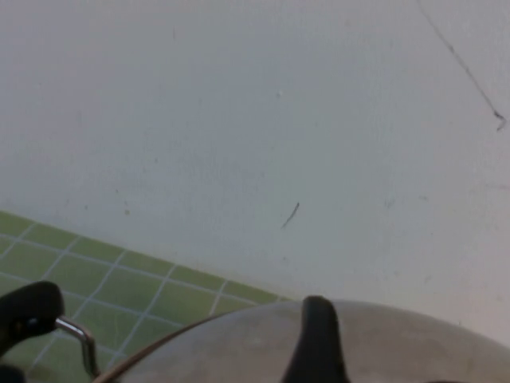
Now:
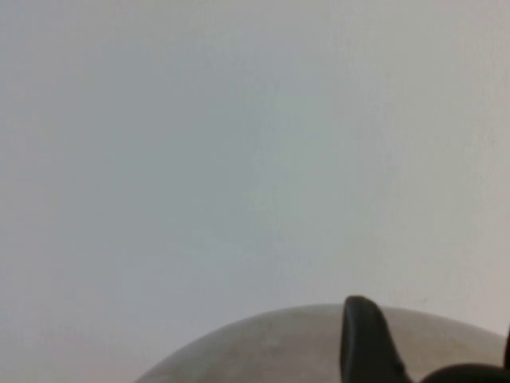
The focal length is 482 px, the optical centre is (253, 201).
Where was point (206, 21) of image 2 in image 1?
out of view
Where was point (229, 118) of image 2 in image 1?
out of view
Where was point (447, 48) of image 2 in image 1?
out of view
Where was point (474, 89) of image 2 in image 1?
out of view
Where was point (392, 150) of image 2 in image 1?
out of view
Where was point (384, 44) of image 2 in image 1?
out of view
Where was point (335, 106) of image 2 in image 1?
out of view
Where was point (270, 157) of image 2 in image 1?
out of view
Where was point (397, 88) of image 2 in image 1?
out of view
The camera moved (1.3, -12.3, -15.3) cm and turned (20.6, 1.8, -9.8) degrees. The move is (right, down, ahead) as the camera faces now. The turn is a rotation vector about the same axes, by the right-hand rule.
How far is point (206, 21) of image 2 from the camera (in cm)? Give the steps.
Same point in image 1: out of view, so can't triangulate
Estimated depth ≈ 40.1 cm
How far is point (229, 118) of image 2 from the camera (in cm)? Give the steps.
Same point in image 1: out of view, so can't triangulate
Estimated depth ≈ 41.4 cm
